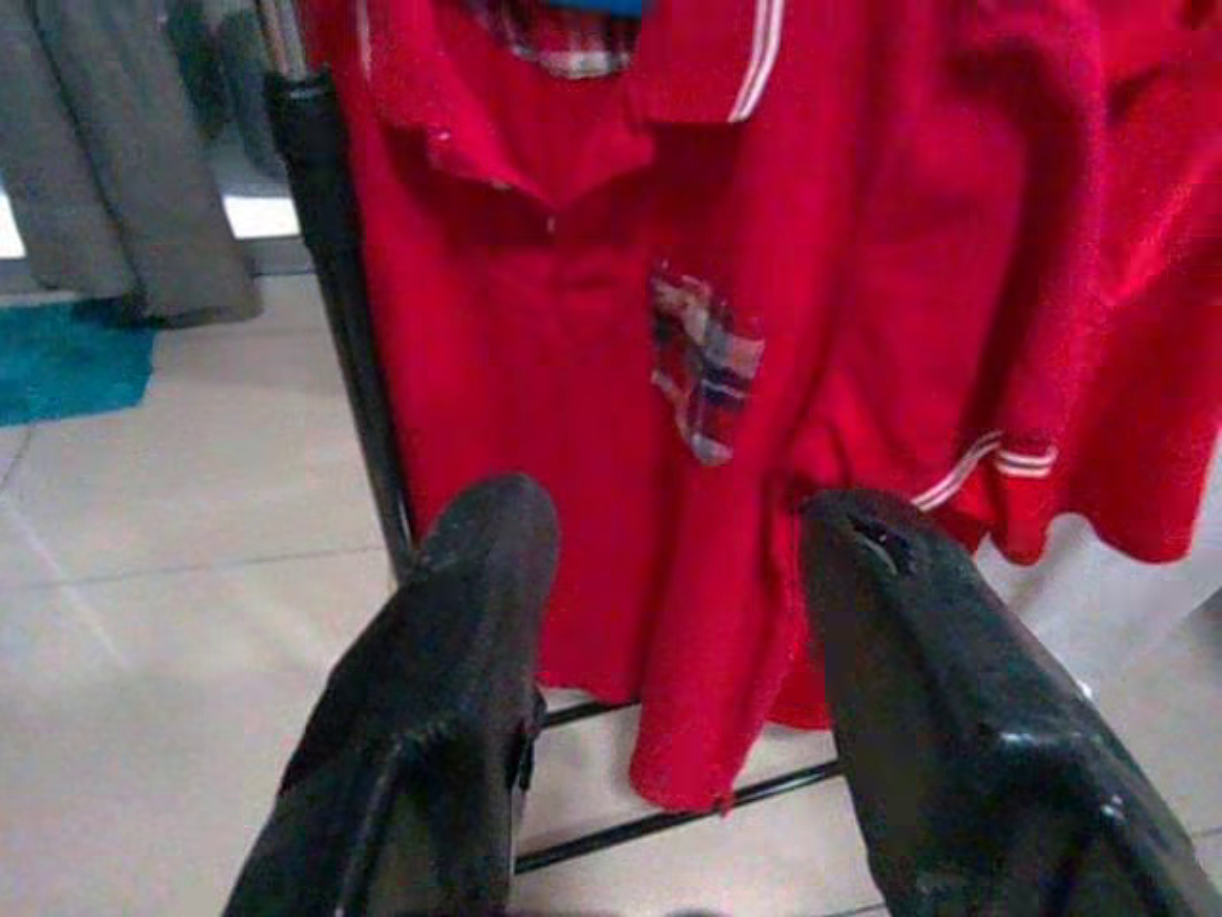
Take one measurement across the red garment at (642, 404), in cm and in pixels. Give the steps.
True size ≈ 30.0 cm
Opposite edges: (394, 404), (1074, 404)
Size in the image = 1074 − 394 = 680 px
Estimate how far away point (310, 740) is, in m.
0.06
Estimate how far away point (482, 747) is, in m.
0.06
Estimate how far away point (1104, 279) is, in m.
0.29
